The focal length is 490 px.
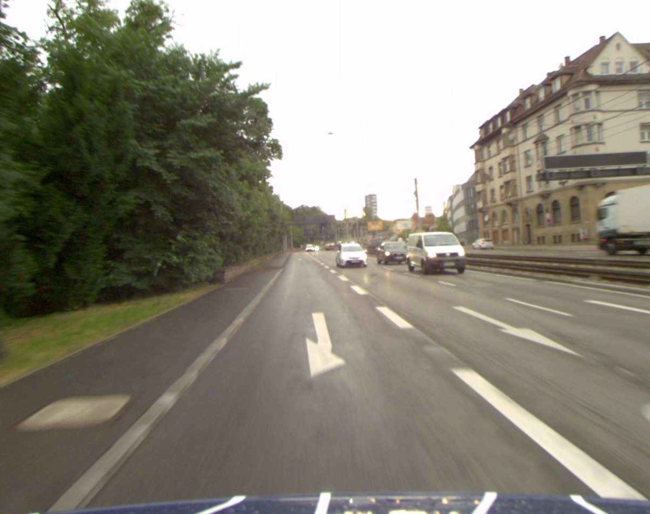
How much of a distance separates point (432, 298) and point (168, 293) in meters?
8.87

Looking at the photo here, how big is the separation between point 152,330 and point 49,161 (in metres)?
5.25

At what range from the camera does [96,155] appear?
1234 cm

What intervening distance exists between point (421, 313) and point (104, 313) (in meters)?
8.54

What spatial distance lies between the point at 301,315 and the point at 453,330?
3.81 meters

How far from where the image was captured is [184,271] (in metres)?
16.2

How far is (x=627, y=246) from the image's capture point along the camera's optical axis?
29562 mm

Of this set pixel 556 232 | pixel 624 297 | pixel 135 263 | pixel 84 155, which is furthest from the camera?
pixel 556 232

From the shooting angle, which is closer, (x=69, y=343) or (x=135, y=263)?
(x=69, y=343)

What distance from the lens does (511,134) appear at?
62.9 metres

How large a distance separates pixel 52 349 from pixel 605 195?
52.1m

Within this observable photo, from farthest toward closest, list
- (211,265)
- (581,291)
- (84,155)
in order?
(211,265) → (581,291) → (84,155)

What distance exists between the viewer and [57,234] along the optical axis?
40.0ft

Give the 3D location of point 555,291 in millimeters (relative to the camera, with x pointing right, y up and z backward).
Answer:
(7108, -1050, -15101)

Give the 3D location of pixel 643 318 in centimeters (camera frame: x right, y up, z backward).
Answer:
(634, -123, -976)

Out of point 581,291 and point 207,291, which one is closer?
point 581,291

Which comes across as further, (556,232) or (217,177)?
(556,232)

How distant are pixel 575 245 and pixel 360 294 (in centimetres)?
4297

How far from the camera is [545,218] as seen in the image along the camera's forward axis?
57.5m

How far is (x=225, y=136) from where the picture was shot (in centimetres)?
1792

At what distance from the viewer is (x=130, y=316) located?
11483 mm

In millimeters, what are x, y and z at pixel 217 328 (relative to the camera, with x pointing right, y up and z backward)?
(-2182, -1436, -9889)

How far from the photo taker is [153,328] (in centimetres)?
1006
